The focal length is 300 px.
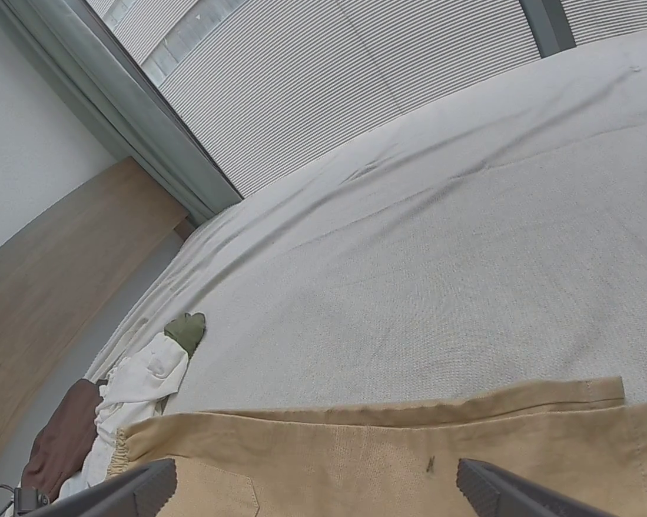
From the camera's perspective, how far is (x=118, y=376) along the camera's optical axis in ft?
1.348

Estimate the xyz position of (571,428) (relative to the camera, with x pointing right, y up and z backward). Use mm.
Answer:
(118, -74, -104)

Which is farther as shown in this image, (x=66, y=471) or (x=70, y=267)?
(x=70, y=267)

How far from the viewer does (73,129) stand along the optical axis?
1.085m

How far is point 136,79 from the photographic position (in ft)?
3.550

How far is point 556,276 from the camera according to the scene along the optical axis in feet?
0.656

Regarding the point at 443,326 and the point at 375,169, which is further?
the point at 375,169

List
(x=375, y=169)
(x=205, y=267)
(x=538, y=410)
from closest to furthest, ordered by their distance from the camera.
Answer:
(x=538, y=410) → (x=375, y=169) → (x=205, y=267)

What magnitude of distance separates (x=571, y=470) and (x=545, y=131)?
17.49 inches

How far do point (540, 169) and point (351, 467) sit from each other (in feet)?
1.212

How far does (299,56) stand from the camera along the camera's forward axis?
40.21 inches

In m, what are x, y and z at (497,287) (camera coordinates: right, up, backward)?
(0.140, -0.019, -0.226)

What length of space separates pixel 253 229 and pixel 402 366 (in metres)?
0.628

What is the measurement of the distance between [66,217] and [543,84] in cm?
144.1

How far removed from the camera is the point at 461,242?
294 millimetres

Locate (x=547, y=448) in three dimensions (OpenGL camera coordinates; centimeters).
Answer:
(10.6, -8.3, -10.5)

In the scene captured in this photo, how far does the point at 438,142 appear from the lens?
1.800 ft

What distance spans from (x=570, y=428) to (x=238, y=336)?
0.377 m

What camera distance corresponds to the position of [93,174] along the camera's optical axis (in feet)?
3.632

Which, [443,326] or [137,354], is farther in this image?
[137,354]

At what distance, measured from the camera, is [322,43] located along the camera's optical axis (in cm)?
98.4

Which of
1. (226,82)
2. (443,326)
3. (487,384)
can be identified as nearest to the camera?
(487,384)

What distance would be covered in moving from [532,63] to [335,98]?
660 millimetres
